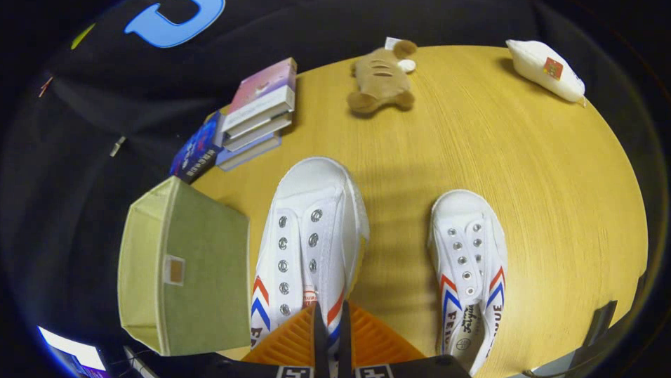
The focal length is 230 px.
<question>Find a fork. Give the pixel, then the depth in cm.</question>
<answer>Can't see any fork.</answer>
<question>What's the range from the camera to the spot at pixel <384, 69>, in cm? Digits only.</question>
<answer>38.3</answer>
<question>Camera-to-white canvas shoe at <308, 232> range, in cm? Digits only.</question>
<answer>14.7</answer>
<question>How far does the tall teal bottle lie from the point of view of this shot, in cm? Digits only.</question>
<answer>Not in frame.</answer>
